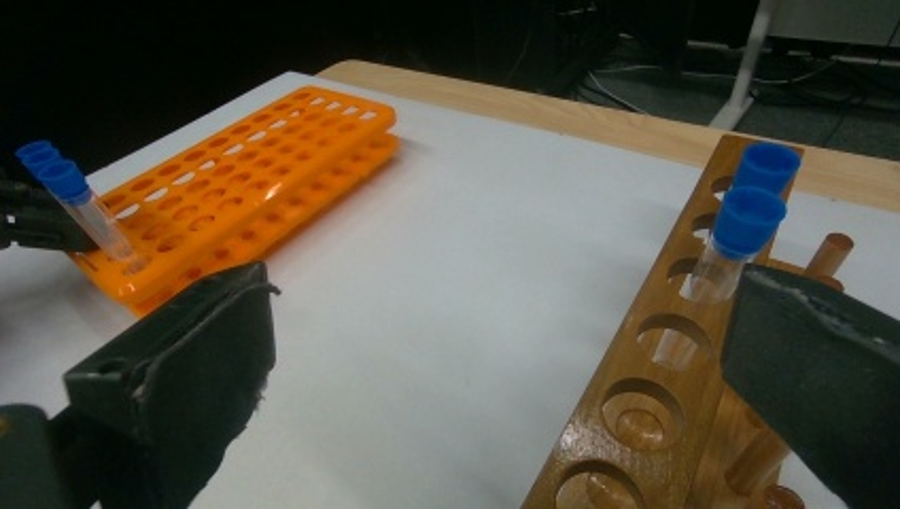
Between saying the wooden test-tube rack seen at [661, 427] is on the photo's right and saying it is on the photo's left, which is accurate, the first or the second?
the first
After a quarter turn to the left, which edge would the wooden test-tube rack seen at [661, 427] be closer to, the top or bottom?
top
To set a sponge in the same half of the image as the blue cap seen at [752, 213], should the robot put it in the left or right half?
right
